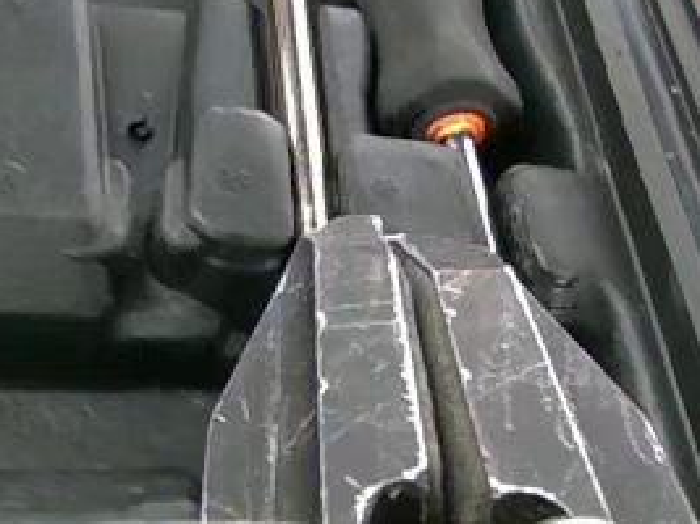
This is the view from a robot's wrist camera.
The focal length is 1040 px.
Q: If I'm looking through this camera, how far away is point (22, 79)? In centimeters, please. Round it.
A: 12cm or so.
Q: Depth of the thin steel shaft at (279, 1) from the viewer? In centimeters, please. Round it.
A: Its depth is about 15cm.
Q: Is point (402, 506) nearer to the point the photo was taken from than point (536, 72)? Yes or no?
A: Yes.
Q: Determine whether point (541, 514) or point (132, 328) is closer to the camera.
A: Point (541, 514) is closer to the camera.
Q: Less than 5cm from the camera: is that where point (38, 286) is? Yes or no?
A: No.
